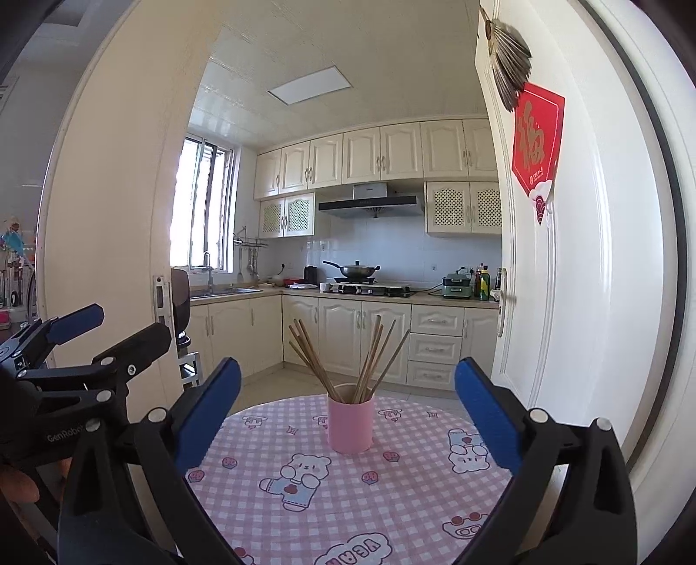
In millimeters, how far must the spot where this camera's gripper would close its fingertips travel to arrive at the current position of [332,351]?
2219

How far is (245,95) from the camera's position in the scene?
1.595 metres

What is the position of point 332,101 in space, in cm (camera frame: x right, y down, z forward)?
(-11.1, -145.2, 179.7)

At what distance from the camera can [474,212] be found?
77.04 inches

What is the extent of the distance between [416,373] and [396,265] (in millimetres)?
1041

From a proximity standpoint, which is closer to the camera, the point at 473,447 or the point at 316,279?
the point at 473,447

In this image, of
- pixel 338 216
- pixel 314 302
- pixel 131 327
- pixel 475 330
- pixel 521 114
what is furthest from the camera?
pixel 338 216

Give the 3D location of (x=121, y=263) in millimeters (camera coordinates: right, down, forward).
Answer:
(-386, -34, 339)

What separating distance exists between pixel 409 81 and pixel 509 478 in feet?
6.910

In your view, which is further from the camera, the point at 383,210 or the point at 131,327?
the point at 383,210

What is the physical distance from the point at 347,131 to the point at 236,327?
6.566 ft

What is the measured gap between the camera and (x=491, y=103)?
786 millimetres

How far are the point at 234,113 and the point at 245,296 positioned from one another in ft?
5.222

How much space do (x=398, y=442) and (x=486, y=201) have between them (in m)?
2.041

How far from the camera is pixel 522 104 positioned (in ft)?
1.607

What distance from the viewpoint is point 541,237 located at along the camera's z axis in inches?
20.68

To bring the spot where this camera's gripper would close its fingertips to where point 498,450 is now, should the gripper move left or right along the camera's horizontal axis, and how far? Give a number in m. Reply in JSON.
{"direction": "right", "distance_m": 0.054}

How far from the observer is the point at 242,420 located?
0.478 meters

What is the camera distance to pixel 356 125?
2207 mm

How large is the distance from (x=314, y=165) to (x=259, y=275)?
1.346 m

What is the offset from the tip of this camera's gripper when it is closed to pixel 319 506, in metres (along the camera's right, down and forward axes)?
(-0.038, 0.268, 0.142)

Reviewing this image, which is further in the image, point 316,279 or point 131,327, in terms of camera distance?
point 316,279

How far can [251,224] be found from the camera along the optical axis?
2786mm

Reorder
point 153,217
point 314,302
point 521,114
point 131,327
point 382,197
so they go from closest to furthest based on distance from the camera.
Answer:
point 131,327 → point 153,217 → point 521,114 → point 382,197 → point 314,302

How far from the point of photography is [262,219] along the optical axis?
113.52 inches

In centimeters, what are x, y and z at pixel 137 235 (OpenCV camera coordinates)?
(-37.4, -8.5, 36.8)

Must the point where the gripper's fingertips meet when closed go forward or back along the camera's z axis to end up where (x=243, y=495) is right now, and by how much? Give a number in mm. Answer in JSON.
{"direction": "forward", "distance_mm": 144}
